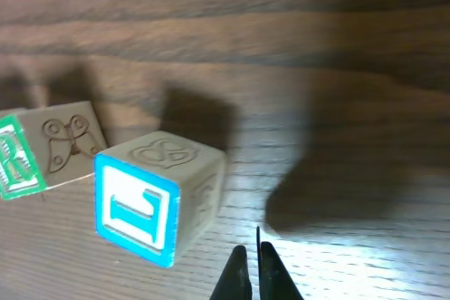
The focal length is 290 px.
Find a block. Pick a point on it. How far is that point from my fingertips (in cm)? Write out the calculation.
Where the fingertips would meet: pixel (243, 268), depth ≈ 9.5 cm
Block: pixel (159, 173), depth ≈ 8.4 cm
Ahead = object depth - fingertip depth = 8.4 - 9.5 = -1.1 cm
Right of the fingertips ≈ -2.4 cm
Down from the fingertips ≈ -3.1 cm
Straight-line distance = √(ahead² + right² + down²) = √((-1.1)² + (-2.4)² + (-3.1)²) = 4.1 cm
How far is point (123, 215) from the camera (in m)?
0.09
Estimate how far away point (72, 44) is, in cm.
11.6
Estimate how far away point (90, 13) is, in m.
0.11
